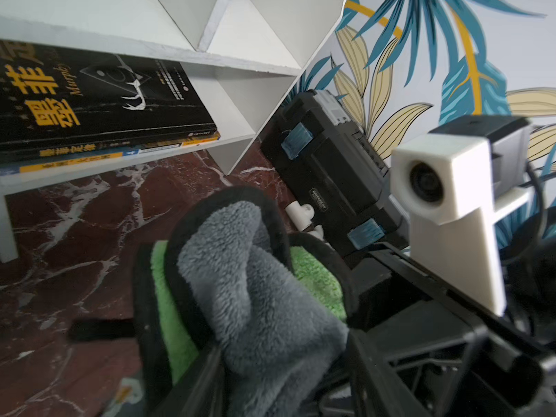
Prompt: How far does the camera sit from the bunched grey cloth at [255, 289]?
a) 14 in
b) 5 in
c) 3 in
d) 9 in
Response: c

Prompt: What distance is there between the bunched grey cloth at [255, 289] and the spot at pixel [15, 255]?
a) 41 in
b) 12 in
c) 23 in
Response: b

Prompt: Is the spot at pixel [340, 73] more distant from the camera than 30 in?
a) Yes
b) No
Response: b

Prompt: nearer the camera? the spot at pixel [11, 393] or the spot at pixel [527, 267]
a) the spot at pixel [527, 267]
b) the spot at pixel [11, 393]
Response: a

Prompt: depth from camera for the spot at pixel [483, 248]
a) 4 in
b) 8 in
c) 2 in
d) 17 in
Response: a

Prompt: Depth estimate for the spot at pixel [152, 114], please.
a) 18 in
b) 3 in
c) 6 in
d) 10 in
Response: d

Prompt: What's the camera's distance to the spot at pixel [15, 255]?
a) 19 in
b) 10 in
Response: b

